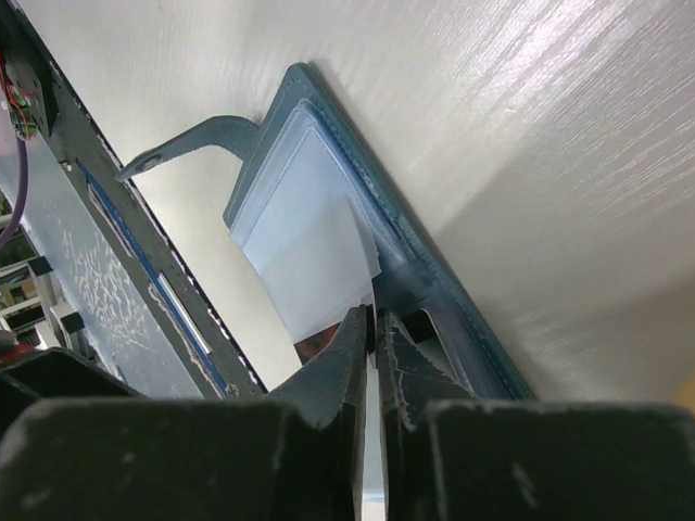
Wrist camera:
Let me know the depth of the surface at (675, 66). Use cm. 7.7
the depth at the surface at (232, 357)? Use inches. 12.1
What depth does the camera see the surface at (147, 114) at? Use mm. 254
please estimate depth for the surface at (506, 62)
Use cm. 9.9
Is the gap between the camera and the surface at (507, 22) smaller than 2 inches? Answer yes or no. No
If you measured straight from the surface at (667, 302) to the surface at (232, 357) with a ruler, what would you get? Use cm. 26.2
